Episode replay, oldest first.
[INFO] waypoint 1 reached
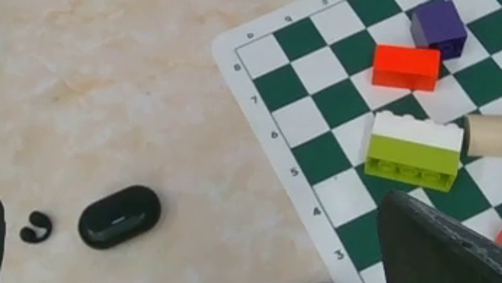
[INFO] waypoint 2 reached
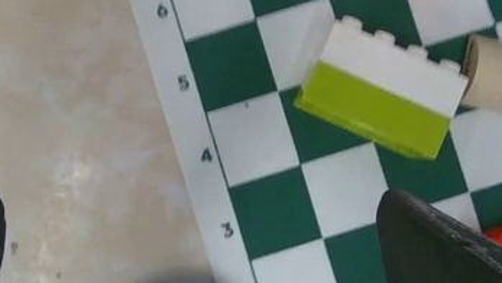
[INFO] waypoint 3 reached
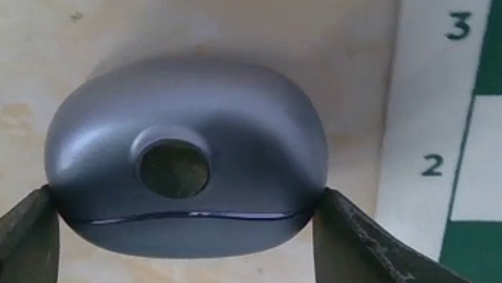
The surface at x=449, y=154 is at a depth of 15.8 cm.
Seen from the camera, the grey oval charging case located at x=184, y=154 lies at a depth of 12.6 cm.
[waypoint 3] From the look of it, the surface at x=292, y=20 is 14.0 cm from the camera.
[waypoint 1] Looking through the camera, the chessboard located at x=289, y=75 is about 54.4 cm away.
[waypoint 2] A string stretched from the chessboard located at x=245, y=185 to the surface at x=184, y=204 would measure 3.1 cm.
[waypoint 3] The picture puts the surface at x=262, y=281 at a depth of 18.4 cm.
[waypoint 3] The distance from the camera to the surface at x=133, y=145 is 12.6 cm.
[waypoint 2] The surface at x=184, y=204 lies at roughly 30.5 cm from the camera.
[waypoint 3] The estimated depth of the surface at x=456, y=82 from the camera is 14.7 cm.
